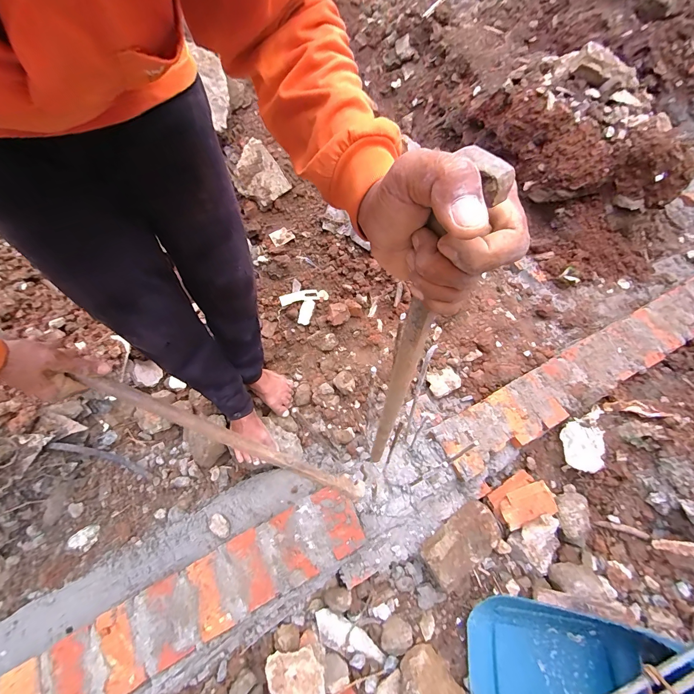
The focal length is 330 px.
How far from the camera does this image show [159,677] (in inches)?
26.35

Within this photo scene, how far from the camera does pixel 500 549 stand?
834mm

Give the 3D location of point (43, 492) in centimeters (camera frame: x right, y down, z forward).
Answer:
(-75.8, 36.4, 81.8)

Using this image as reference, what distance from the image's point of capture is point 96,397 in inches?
34.59

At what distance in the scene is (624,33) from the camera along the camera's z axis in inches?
64.19

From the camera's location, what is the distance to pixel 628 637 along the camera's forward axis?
0.667 meters

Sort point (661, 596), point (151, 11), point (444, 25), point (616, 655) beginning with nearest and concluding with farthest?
point (151, 11), point (616, 655), point (661, 596), point (444, 25)

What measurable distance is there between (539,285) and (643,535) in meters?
0.830

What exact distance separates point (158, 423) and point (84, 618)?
457 millimetres

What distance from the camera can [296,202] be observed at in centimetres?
105.1

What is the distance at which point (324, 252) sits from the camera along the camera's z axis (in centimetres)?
107.8

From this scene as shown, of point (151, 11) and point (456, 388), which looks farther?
point (456, 388)

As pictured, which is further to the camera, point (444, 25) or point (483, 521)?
point (444, 25)

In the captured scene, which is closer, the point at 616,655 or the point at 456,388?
the point at 616,655

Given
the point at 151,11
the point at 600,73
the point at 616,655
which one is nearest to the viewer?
the point at 151,11

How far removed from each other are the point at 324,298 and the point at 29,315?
785 millimetres

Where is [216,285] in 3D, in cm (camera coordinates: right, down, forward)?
(-23.6, -11.2, 59.2)

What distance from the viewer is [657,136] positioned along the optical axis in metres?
1.030

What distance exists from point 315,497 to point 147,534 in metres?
0.465

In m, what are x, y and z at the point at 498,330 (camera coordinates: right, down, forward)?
(0.523, -0.056, 1.129)

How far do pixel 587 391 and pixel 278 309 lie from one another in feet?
3.044

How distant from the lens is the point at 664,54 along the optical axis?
1542 mm

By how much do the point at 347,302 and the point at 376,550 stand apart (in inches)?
27.38
